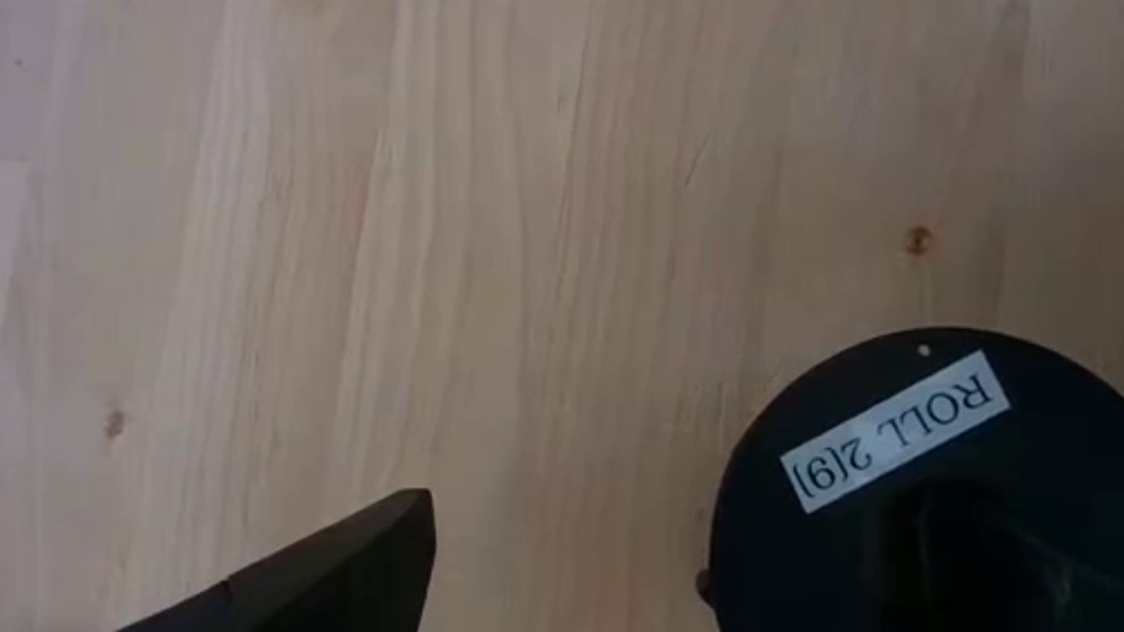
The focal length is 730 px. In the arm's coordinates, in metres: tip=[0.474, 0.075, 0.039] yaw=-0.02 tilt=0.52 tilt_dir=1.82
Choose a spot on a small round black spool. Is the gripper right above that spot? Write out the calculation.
Small round black spool: pixel (963, 558)
Where the gripper would land: (697, 525)
Offset right in the image ~ 0.038 m
Offset up in the image ~ -0.004 m
Image right, in the arm's axes = (cos(yaw), sin(yaw)) = (cos(-0.02), sin(-0.02)) = (1.000, -0.020)
Image up, in the arm's axes = (-sin(yaw), cos(yaw)) = (0.020, 1.000)
Move = offset right * image right + offset up * image up = 0.038 * (1.000, -0.020) + (-0.004) * (0.020, 1.000) = (0.038, -0.005) m
New position = tip + move = (0.474, 0.075) + (0.038, -0.005) = (0.512, 0.070) m
Distance to move = sqrt(0.038**2 + (-0.005)**2) = 0.038 m
Lined up (within 0.02 m)? 0.038 >= 0.02, so no
